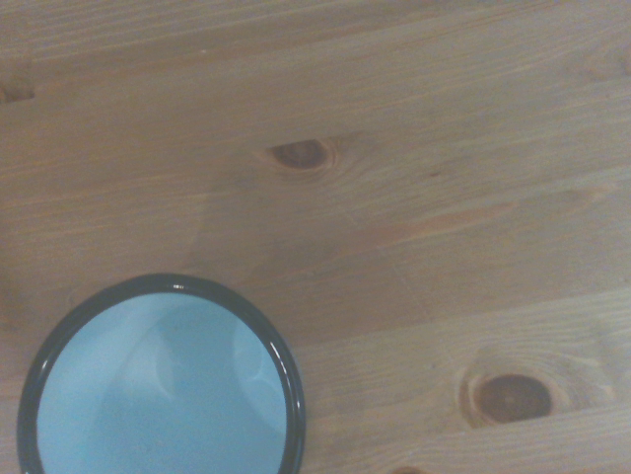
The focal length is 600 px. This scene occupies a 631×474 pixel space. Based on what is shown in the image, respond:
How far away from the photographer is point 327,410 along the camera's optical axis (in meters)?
0.260

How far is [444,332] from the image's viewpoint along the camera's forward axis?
0.264 metres

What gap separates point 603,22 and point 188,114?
0.202 m

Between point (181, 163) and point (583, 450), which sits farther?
point (181, 163)

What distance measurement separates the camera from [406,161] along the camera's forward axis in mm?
278

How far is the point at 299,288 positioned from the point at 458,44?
0.454 ft

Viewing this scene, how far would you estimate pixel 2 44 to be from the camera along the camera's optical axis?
29.8cm

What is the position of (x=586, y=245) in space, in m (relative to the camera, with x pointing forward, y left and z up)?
(0.268, -0.120, -0.004)

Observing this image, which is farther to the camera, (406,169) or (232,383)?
(406,169)

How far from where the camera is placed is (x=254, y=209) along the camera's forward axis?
27.8 centimetres

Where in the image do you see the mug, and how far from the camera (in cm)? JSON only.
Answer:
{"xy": [163, 380], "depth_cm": 25.8}

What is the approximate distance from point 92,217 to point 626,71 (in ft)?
0.848

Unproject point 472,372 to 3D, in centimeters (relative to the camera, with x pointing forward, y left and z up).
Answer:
(26.1, -6.8, -5.9)

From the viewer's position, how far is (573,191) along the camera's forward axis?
272mm

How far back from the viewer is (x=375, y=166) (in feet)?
0.915

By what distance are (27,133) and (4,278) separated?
0.230ft

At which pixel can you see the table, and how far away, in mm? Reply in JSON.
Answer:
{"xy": [413, 90], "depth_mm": 284}

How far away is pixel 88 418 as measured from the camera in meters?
0.255

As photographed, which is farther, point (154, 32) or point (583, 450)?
point (154, 32)
